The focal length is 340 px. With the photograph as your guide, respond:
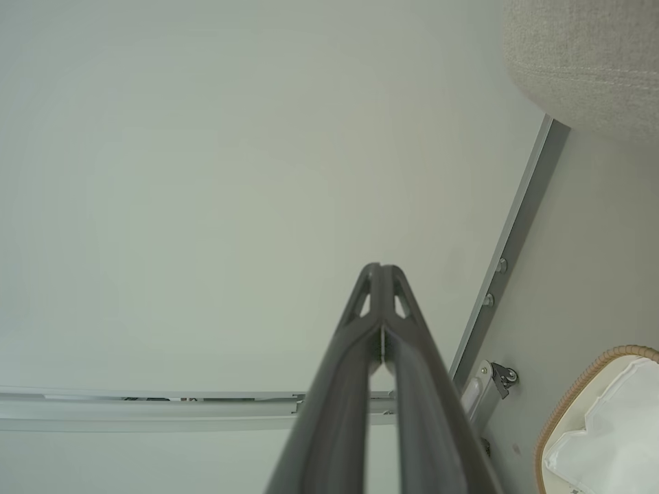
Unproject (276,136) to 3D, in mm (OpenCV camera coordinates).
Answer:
(-89, -190, 589)

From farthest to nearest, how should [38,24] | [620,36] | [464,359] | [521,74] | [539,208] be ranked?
1. [464,359]
2. [539,208]
3. [38,24]
4. [521,74]
5. [620,36]

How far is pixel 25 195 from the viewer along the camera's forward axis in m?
0.615

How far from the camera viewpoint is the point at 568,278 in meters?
0.580

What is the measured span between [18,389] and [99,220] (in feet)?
1.719

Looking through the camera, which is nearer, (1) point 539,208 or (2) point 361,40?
(2) point 361,40

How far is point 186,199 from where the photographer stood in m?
0.633

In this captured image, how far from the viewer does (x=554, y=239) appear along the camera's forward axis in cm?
62.4

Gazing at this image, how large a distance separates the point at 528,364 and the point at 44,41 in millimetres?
1019

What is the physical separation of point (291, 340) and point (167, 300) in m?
0.280

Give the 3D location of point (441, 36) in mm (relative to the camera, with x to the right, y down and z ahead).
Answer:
(179, -339, 512)

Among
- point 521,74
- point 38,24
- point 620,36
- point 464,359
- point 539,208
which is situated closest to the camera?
point 620,36

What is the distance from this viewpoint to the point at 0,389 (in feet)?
2.667

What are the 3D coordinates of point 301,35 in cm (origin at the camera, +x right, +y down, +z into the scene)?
(-4.2, -32.5, 51.7)

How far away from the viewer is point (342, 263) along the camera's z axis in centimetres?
71.4

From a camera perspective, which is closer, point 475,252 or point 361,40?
point 361,40

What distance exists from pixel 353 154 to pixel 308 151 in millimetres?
79

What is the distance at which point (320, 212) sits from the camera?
659 mm

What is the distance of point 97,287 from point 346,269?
49.5 centimetres

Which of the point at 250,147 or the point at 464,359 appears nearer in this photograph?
the point at 250,147

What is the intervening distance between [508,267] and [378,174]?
16.47 inches

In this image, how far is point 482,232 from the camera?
68.3 centimetres

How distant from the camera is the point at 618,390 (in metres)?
0.358
